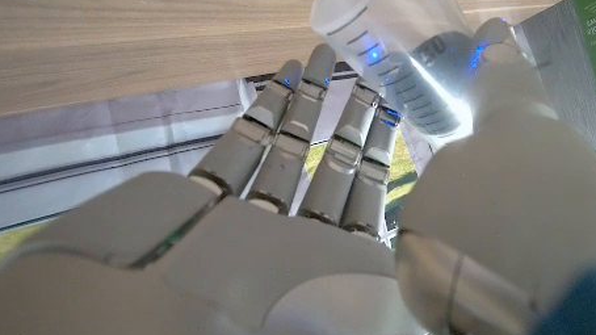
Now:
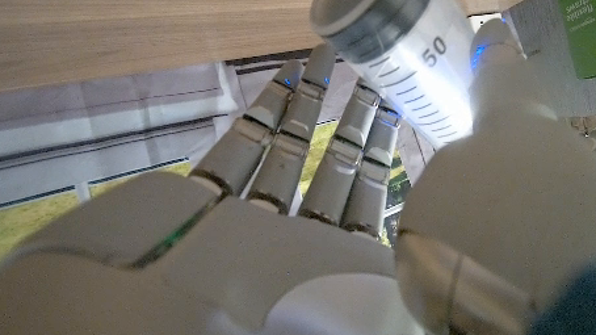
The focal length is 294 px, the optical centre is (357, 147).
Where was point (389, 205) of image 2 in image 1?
hidden
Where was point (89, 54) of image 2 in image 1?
[120, 73]
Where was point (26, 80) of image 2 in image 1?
[59, 99]
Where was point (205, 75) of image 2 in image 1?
[226, 92]
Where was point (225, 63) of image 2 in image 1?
[245, 80]
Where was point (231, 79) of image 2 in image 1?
[251, 95]
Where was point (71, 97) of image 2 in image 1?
[99, 115]
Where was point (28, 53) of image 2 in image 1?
[64, 73]
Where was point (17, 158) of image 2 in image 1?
[47, 174]
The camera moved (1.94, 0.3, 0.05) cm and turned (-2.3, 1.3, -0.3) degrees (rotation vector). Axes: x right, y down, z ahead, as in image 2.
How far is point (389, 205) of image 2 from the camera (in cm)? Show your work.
Same point in image 1: hidden, so can't triangulate
Estimated depth: about 58.5 cm
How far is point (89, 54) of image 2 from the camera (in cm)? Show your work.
Same point in image 1: (120, 73)
Lens distortion: small, but non-square pixels can throw off triangulation
Estimated depth: about 33.4 cm
